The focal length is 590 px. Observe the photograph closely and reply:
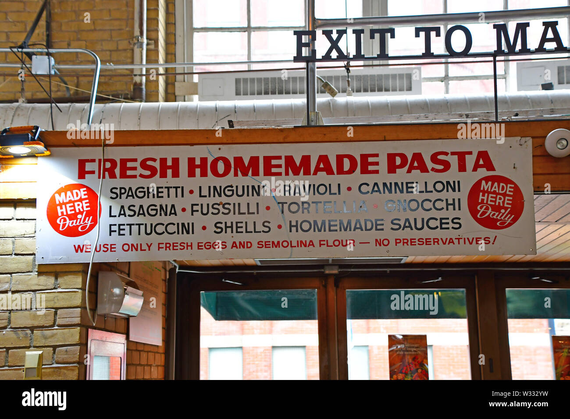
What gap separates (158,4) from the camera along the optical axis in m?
6.21

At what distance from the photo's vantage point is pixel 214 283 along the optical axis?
19.7 ft

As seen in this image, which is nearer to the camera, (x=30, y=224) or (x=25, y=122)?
(x=30, y=224)

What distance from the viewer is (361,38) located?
12.3 feet

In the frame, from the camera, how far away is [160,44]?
6.27m

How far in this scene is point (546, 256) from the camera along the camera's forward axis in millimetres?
5695

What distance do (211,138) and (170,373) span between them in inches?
108

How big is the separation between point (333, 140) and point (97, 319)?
1775 millimetres

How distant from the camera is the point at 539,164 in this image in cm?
356

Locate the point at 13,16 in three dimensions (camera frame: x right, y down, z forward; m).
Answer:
(-2.83, -2.01, 6.17)

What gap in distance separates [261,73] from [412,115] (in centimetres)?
192

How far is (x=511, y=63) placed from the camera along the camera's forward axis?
6309 millimetres

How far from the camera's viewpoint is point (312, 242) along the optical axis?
344cm

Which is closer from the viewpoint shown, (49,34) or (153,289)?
(153,289)

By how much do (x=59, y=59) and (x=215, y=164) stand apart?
341 cm

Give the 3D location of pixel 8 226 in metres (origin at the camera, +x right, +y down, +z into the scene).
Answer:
(-1.63, 0.10, 3.49)

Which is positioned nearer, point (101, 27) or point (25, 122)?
point (25, 122)

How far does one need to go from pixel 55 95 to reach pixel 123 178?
291 cm

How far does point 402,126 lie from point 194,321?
3274mm

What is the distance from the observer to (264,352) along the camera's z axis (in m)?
5.83

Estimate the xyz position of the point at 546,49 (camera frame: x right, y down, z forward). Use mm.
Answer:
(1617, -993, 3664)
